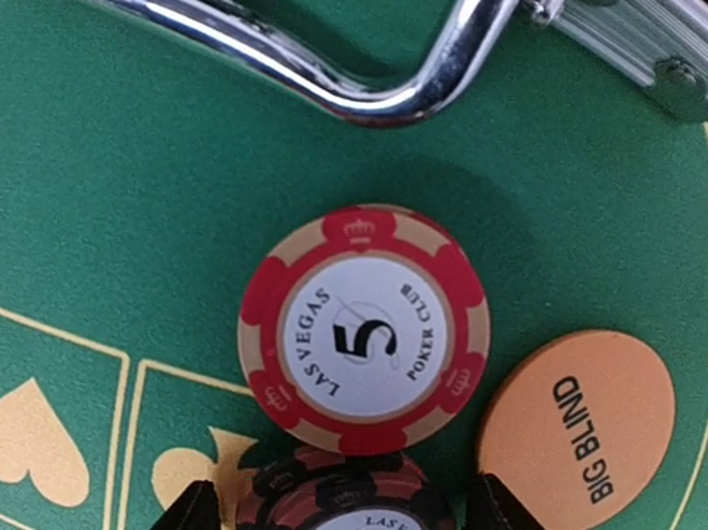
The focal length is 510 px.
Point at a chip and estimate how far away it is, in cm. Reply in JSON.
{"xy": [366, 326], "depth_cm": 7.7}
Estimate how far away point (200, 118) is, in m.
0.090
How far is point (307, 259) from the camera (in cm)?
7.6
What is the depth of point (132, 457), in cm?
9.4
